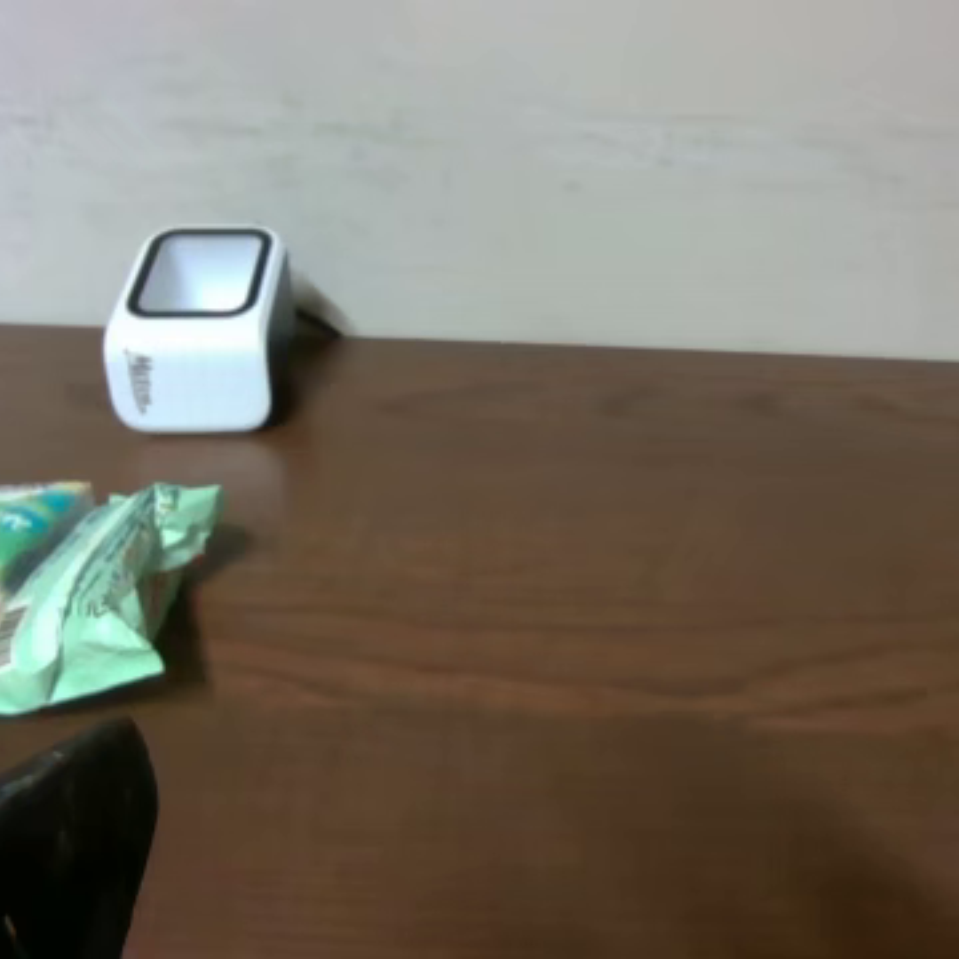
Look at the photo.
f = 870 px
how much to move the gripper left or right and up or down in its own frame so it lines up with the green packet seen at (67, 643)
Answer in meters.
Left 0.178 m, down 0.105 m.
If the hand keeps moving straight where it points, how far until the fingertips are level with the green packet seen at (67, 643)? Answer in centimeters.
17.3 cm.
